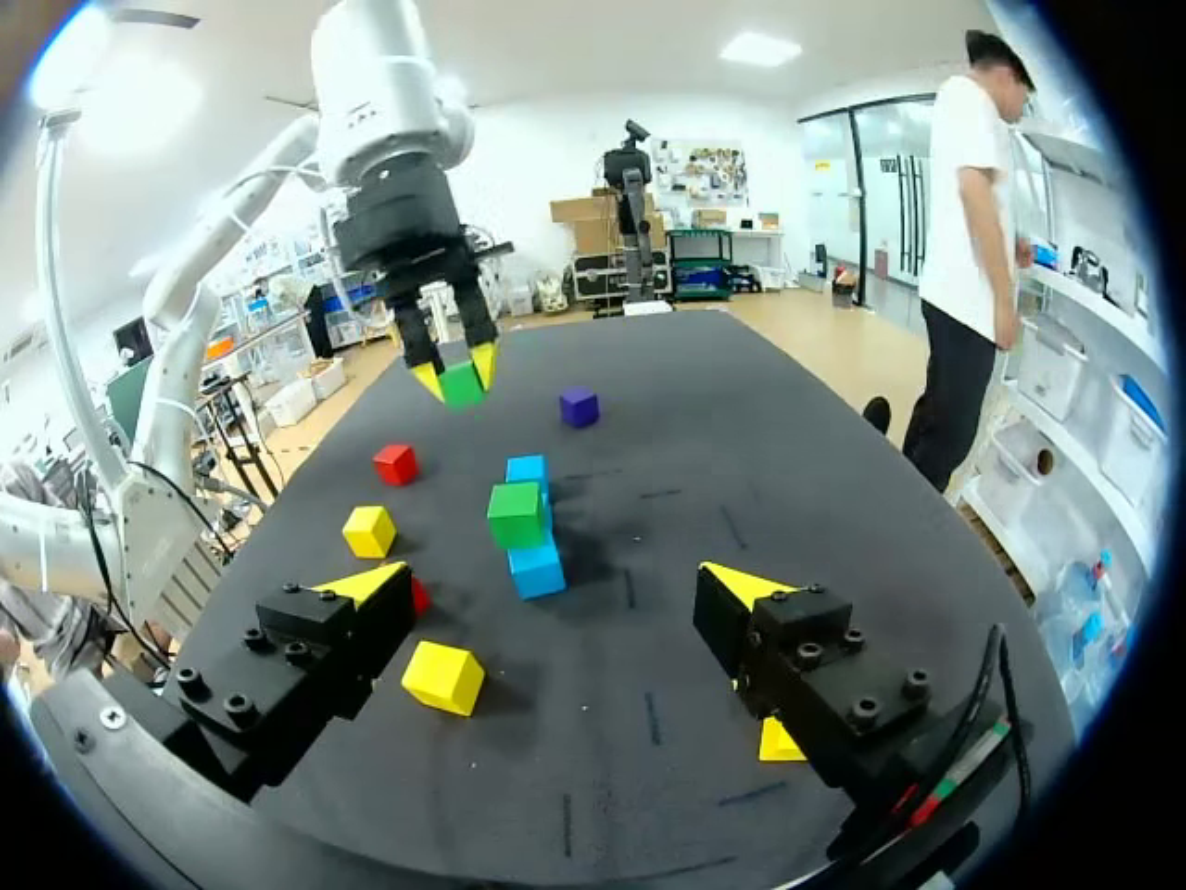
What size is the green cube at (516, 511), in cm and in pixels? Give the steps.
Physical size ~ 4.0 cm
Endpoints: (516, 483), (516, 547)
Apparent size = 547 - 483 = 64 px
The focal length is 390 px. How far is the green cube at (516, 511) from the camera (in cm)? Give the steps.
Depth = focal length * physical size / apparent size = 390 * 4.0 / 64 = 24.4 cm
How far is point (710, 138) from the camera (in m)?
3.340
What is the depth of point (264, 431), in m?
2.456
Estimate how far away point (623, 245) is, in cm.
259.7
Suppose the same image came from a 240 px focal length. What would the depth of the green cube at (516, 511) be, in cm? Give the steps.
Depth = focal length * physical size / apparent size = 240 * 4.0 / 64 = 15.0 cm
